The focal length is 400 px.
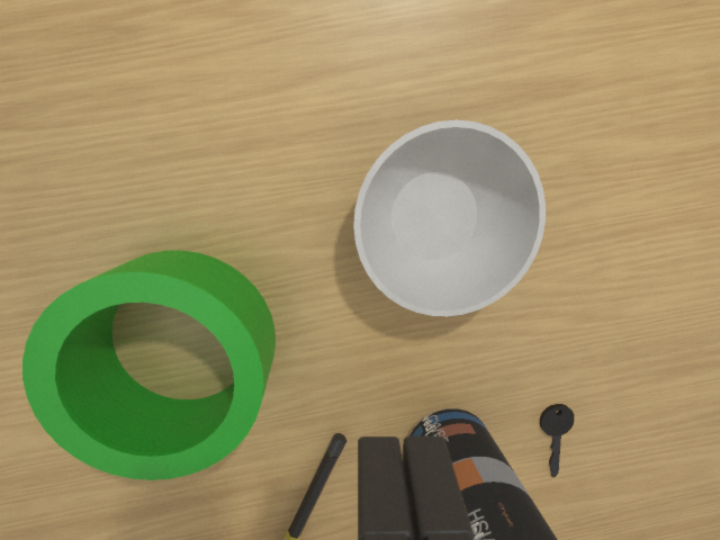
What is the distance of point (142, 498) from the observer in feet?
0.80

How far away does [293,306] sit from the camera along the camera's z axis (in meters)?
0.22

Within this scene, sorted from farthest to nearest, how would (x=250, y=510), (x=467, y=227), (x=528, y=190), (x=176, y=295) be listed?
(x=250, y=510), (x=467, y=227), (x=528, y=190), (x=176, y=295)

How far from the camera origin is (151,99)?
0.19 m

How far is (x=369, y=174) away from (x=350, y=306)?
81mm

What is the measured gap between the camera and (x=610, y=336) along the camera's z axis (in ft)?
0.81

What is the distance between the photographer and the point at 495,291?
199 mm

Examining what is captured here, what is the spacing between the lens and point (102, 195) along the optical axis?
7.92 inches

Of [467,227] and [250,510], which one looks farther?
[250,510]

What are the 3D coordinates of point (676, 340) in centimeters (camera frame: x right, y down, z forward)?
(20.2, 4.5, 25.2)

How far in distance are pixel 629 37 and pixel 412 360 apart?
20.9 centimetres

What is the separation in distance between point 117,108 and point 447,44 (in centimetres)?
16.5

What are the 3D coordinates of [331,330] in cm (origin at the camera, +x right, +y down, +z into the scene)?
(-1.7, 3.5, 23.0)

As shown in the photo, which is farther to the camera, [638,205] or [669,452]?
[669,452]

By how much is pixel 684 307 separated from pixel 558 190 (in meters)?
0.12

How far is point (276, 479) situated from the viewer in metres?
0.25

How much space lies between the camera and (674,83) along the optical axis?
214 mm
